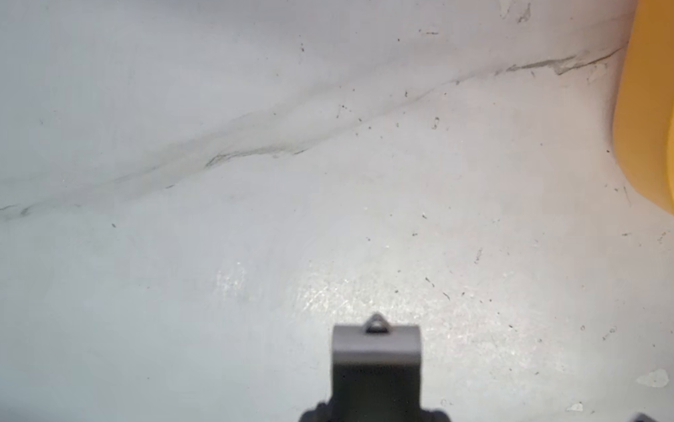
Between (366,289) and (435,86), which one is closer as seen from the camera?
(435,86)

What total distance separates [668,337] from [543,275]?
80 millimetres

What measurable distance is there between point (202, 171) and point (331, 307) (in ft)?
0.31

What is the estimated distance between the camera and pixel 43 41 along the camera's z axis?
22.5 centimetres

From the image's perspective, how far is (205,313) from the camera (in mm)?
253

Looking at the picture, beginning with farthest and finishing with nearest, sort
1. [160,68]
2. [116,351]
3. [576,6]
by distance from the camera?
[116,351] > [160,68] > [576,6]

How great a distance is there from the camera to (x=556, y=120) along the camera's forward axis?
211 millimetres

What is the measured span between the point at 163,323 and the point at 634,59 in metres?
0.26

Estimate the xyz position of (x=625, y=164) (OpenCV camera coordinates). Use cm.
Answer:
(13.6, -2.1, 19.7)

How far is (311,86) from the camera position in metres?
0.22

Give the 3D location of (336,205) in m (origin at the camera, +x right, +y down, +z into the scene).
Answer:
(0.001, -0.003, 0.232)

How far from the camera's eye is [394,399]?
0.275ft

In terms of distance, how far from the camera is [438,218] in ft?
0.75

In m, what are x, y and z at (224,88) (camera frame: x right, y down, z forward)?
(-0.053, -0.056, 0.223)

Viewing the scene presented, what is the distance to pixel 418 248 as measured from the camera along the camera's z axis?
0.768 ft

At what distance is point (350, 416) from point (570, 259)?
0.19 metres

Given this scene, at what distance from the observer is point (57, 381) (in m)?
0.27

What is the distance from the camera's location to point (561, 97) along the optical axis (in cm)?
20.8

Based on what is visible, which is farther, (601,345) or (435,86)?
(601,345)

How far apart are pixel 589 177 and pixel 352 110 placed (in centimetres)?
12.5

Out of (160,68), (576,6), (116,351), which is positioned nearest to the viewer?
(576,6)

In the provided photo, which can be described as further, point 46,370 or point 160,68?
point 46,370

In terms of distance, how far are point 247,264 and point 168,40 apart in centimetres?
11.0
